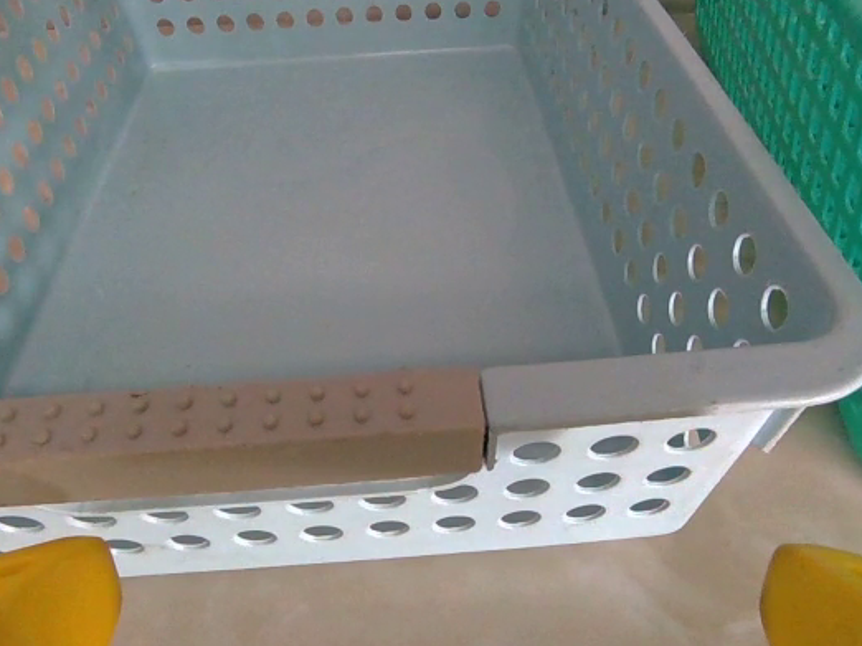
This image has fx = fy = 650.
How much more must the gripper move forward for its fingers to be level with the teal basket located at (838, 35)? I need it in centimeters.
11.3
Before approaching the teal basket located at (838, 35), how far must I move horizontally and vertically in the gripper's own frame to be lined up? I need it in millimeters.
102 right; 69 up
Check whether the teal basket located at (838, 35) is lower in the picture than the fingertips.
no
